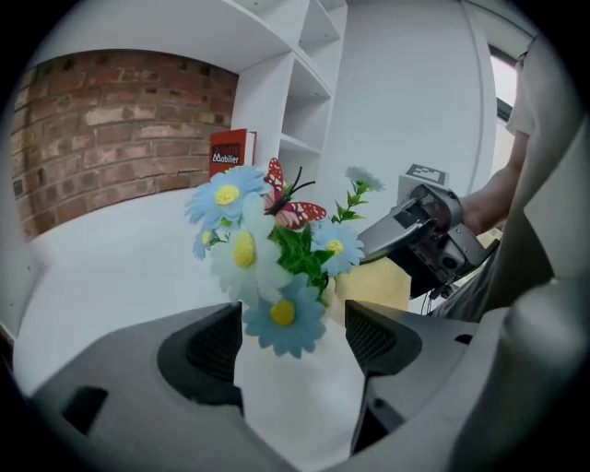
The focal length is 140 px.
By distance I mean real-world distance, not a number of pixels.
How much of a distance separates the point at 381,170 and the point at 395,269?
0.496 meters

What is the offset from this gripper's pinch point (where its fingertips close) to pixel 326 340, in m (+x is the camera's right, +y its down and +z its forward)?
(0.030, 0.079, 0.037)

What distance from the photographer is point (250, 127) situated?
0.347m

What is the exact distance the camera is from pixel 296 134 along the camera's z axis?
547 millimetres

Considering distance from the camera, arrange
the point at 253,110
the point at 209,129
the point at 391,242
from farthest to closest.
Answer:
the point at 209,129, the point at 253,110, the point at 391,242

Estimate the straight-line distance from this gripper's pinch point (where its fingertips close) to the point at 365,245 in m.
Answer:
0.074

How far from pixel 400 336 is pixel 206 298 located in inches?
8.72

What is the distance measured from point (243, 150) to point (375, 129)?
1.589 feet

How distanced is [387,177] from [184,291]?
26.21 inches

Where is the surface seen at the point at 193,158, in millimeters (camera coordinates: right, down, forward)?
(-372, -278, 398)

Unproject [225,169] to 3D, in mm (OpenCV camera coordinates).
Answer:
(-197, -184, 343)

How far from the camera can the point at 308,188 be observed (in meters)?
0.615

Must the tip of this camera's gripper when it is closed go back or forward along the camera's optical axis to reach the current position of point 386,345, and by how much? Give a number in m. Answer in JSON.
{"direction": "back", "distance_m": 0.065}

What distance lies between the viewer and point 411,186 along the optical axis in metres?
0.140

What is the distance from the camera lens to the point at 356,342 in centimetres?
7.0

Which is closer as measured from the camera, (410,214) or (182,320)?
(182,320)

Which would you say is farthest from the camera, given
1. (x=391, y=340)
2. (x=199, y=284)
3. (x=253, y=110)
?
(x=253, y=110)

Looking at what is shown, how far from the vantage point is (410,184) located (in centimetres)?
13.9

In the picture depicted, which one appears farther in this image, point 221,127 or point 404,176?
point 221,127

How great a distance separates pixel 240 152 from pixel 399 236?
0.363 metres

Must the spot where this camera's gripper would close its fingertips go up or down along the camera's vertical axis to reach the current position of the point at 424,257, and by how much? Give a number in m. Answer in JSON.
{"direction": "up", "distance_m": 0.024}

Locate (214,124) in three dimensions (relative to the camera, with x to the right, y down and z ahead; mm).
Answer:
(-309, -416, 399)

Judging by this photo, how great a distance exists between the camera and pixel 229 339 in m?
0.062

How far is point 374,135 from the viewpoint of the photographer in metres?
0.421

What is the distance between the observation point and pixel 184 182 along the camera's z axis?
40.7 centimetres

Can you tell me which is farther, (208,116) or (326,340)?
(208,116)

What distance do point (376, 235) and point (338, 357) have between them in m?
0.147
